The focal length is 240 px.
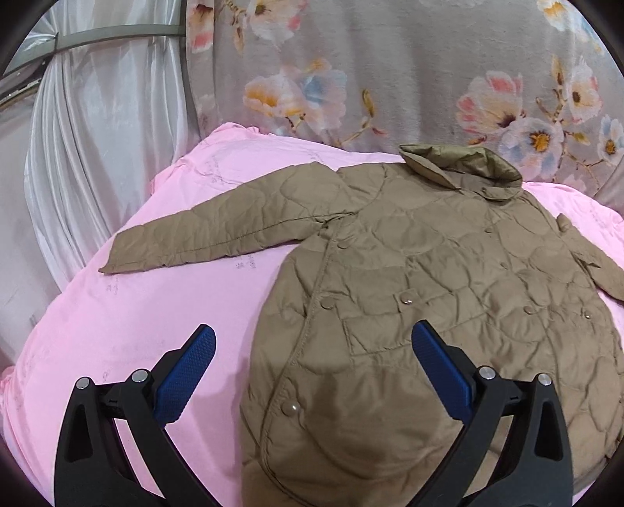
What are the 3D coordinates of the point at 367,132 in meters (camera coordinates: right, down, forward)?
(0.139, -0.302, 0.533)

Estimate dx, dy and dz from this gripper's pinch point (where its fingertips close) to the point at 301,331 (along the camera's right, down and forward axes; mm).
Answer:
(-8, 28, 54)

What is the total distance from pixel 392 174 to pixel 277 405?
411 mm

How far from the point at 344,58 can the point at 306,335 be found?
550 mm

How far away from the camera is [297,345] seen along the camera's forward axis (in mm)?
174

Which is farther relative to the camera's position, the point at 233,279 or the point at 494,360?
the point at 233,279

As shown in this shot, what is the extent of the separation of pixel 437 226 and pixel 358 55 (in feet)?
1.351

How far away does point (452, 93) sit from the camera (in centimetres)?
37.8

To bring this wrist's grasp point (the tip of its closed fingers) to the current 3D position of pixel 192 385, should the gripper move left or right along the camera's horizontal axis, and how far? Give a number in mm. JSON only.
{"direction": "left", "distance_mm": 50}

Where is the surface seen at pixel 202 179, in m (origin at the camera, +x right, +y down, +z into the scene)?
(-0.218, -0.147, 0.429)

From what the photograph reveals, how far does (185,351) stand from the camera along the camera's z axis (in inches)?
3.29

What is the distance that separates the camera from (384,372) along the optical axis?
160 mm

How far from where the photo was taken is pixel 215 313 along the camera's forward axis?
0.237m

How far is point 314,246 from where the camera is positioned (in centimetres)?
27.9

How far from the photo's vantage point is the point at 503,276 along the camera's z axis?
0.211 meters

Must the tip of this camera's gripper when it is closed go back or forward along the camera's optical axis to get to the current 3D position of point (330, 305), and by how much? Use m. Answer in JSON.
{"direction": "forward", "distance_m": 0.075}

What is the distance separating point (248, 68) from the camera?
474 millimetres

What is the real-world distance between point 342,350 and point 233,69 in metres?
0.684

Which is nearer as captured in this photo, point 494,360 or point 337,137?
point 494,360

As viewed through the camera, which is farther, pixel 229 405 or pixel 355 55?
pixel 355 55

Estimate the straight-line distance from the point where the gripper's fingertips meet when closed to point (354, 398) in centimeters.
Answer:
7.6

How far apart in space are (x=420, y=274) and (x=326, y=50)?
1.683ft

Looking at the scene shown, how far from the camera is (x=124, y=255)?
31.0cm

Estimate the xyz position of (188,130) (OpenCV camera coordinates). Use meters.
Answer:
(-0.322, -0.323, 0.513)

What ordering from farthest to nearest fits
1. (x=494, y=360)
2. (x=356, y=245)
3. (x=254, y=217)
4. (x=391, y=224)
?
1. (x=254, y=217)
2. (x=391, y=224)
3. (x=356, y=245)
4. (x=494, y=360)

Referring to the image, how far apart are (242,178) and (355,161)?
0.259 m

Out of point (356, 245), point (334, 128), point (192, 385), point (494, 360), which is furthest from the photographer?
point (334, 128)
